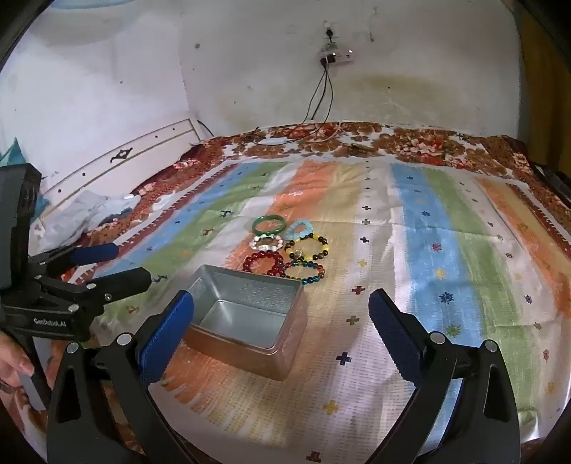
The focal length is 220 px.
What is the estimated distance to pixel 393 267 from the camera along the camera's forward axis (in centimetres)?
31.2

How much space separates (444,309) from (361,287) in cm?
13.0

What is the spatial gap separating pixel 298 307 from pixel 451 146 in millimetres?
1004

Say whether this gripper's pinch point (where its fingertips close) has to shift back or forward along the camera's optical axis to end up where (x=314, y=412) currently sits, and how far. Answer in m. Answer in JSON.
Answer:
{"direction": "forward", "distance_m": 0.028}

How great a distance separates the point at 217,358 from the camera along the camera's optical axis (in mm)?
218

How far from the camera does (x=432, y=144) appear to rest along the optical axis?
75.6 cm

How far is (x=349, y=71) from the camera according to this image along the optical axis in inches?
32.99

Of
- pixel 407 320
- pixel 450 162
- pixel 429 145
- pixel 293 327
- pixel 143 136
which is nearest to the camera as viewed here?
pixel 407 320

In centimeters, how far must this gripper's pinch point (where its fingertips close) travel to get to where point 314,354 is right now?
13.6

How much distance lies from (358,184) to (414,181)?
7.46 inches

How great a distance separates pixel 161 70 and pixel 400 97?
1.398 metres

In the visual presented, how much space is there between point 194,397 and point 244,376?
65 millimetres

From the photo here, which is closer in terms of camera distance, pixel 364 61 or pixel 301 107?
pixel 364 61

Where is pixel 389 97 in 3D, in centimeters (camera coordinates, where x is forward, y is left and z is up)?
(85.1, -52.2, 68.0)

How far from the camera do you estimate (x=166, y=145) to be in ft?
3.506

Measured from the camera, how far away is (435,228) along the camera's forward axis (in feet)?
1.209

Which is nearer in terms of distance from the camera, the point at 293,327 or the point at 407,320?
the point at 407,320

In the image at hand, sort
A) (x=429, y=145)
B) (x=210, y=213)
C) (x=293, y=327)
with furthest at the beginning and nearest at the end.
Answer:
(x=429, y=145), (x=210, y=213), (x=293, y=327)

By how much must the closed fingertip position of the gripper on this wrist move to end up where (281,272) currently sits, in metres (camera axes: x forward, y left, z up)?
(0.214, 0.007, -0.025)

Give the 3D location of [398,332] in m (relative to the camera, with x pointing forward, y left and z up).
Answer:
(0.076, -0.047, -0.041)

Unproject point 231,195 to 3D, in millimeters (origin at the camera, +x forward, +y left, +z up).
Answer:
(634, 160, 115)

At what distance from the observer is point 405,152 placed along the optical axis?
29.67 inches

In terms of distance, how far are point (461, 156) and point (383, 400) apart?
0.972m

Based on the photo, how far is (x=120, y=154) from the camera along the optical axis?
2.688ft

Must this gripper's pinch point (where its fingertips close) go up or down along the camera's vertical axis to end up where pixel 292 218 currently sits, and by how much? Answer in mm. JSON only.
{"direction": "up", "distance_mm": 70}

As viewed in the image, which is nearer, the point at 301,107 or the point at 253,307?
the point at 253,307

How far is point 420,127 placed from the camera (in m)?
0.857
